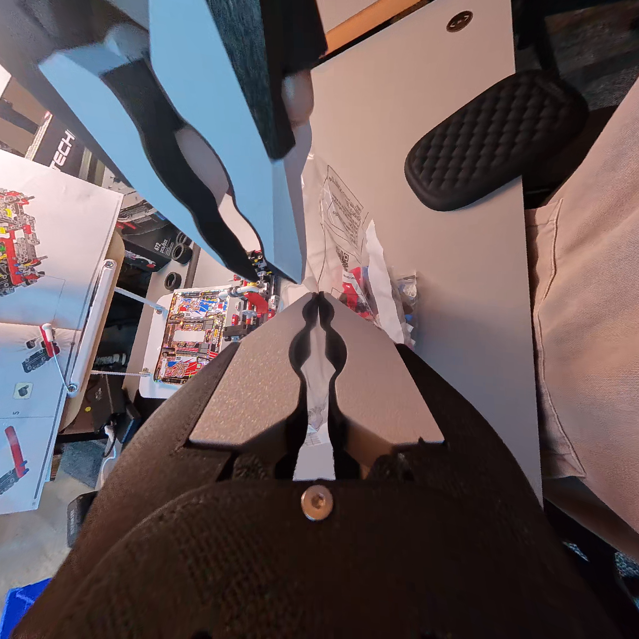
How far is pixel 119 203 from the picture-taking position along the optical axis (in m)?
0.452

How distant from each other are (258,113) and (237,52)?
12mm

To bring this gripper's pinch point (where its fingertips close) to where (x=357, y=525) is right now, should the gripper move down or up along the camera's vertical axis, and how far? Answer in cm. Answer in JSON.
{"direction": "down", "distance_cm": 5.1}

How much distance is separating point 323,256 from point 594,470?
286 millimetres

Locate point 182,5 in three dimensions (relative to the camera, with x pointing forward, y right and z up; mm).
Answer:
(61, -31, 71)

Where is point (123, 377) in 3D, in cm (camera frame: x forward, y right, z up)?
(68.7, -50.2, -14.9)

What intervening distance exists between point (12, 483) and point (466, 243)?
64.4cm

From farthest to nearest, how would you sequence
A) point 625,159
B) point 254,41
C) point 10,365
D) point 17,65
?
point 10,365, point 625,159, point 17,65, point 254,41

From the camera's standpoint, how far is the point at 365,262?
181 mm

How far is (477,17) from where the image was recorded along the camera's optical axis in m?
0.393

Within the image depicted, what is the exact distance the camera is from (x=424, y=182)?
0.351m

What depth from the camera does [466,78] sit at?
0.379 metres

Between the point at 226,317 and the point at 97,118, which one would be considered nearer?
the point at 97,118

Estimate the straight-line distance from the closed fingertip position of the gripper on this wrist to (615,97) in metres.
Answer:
1.403

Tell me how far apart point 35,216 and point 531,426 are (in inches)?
26.66

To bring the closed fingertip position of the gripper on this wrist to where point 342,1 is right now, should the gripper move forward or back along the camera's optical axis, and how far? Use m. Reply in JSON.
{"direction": "forward", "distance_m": 0.348}

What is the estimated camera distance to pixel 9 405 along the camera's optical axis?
344 millimetres

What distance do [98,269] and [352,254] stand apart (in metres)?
0.435

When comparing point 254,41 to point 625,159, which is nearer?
point 254,41

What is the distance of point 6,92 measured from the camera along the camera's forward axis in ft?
1.513

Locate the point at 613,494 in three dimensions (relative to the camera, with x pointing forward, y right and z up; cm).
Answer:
(21.1, 23.2, -13.7)

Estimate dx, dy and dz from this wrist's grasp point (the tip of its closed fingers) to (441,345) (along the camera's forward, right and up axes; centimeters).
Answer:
(15.8, 14.2, -4.5)

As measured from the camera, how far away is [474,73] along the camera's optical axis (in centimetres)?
37.4

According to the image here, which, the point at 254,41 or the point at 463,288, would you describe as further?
the point at 463,288

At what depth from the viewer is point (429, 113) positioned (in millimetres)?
394

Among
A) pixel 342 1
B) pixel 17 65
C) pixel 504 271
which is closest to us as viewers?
pixel 17 65

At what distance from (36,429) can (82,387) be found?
0.066 m
